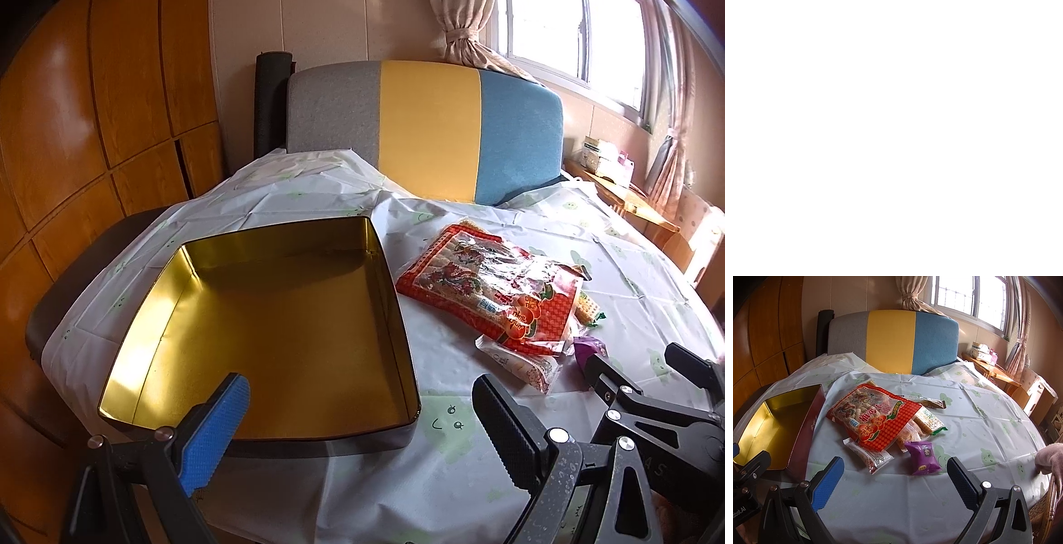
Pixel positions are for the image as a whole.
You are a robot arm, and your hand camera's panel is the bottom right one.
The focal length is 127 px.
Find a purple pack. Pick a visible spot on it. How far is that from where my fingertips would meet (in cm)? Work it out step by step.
Where the fingertips would meet: pixel (896, 454), depth ~ 12.9 cm
Purple pack: pixel (924, 457), depth ~ 19.9 cm
Ahead = object depth - fingertip depth = 19.9 - 12.9 = 7.0 cm
Right of the fingertips ~ 4.6 cm
Down from the fingertips ~ 2.5 cm
Distance = sqrt(ahead**2 + right**2 + down**2) = sqrt(7.0**2 + 4.6**2 + 2.5**2) = 8.7 cm
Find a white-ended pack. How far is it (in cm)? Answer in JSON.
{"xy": [869, 457], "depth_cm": 19.9}
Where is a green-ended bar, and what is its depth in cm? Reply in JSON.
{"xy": [929, 422], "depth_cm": 27.6}
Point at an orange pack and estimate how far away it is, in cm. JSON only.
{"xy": [908, 437], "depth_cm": 24.4}
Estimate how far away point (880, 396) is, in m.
0.29
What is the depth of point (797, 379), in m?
0.47
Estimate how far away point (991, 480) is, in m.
0.18
